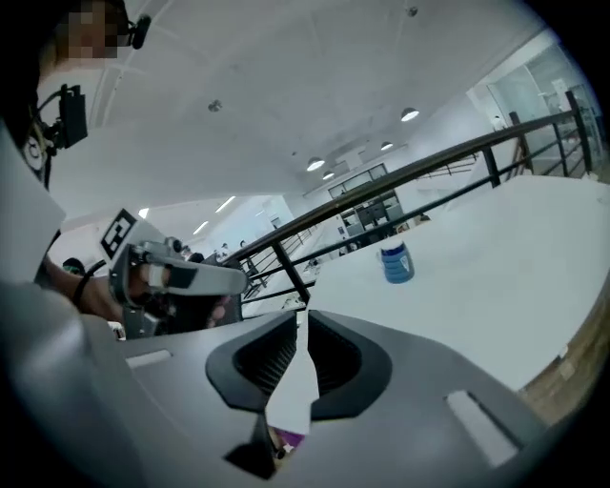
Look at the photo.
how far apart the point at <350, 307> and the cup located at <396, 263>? Around 152 mm.
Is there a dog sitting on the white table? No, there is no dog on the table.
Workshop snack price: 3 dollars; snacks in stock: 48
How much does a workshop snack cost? 3 dollars
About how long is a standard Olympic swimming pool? A standard Olympic swimming pool is 50 metres long.
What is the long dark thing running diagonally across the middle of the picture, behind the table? It is a railing with dark bars.
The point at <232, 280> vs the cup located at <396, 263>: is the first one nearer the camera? Yes.
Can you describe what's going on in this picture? A wide-angle camera mounted on a gripper looks out over a white table in a bright indoor space with a dark railing. A blue object stands on the table, and on the left a person is handling another gripper-like device with a black-and-white marker on it. Ceiling lights and a large open room are visible in the background.
